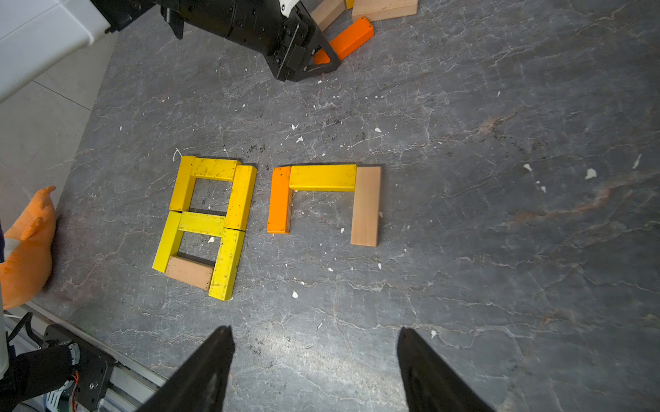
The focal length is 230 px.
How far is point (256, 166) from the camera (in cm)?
35.9
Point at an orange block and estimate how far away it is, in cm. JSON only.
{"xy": [280, 192], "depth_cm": 31.8}
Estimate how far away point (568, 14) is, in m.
0.26
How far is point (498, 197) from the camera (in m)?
0.24
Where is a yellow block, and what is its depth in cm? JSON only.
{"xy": [321, 178], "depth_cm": 30.1}
